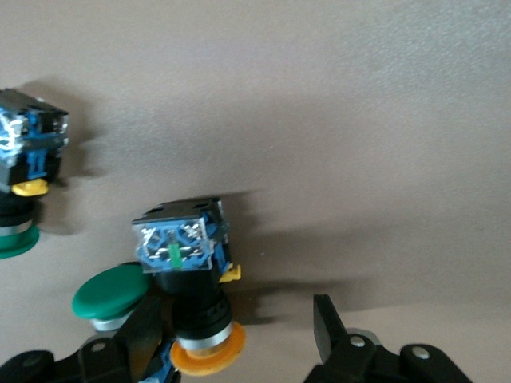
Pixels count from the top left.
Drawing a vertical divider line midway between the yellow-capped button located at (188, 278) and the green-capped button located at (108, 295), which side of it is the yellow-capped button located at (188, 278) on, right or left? Right
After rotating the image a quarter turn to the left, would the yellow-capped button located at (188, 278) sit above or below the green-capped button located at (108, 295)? Above
